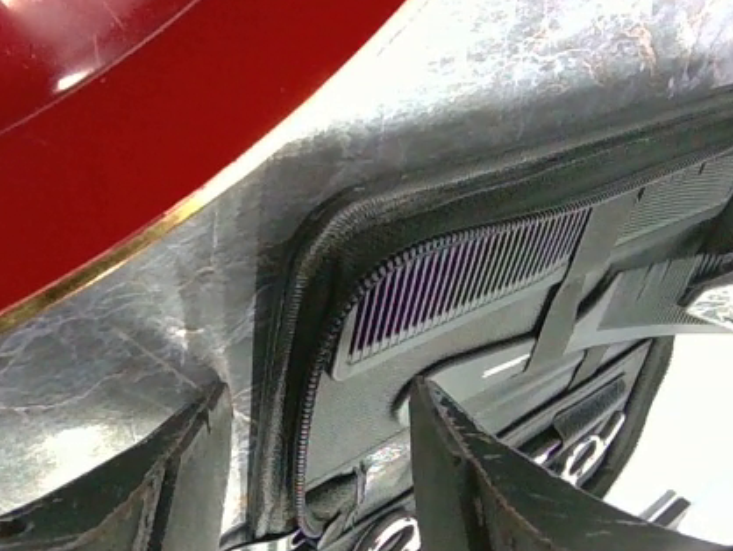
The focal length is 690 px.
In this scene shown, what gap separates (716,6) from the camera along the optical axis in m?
0.22

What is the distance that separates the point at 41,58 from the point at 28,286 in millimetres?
32

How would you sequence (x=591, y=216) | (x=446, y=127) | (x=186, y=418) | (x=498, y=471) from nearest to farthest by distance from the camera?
(x=498, y=471) < (x=186, y=418) < (x=446, y=127) < (x=591, y=216)

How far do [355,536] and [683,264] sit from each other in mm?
152

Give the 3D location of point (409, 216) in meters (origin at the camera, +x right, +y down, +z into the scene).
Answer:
(0.009, -0.013, 0.150)

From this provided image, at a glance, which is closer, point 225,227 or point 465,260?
point 225,227

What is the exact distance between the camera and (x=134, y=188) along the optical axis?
0.09m

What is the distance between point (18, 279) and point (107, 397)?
5.6 centimetres

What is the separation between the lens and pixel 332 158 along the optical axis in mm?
138

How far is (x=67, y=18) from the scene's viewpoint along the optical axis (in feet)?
0.29

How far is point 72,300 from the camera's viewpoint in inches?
4.44

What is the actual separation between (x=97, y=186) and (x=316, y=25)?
0.121 feet

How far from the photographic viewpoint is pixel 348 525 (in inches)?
7.90

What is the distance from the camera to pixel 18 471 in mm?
121

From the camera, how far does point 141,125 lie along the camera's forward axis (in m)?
0.09

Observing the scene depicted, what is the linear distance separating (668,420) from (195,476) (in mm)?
417

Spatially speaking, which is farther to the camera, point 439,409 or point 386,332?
point 386,332

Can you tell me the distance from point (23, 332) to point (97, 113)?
0.135 ft

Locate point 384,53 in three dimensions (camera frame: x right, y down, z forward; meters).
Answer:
(0.003, -0.043, 0.135)

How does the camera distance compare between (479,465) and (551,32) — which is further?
(551,32)

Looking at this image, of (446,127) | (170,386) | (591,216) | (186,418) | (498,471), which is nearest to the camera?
(498,471)

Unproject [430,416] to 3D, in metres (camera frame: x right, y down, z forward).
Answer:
(0.011, 0.024, 0.119)

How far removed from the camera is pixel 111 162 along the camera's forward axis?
0.09 m
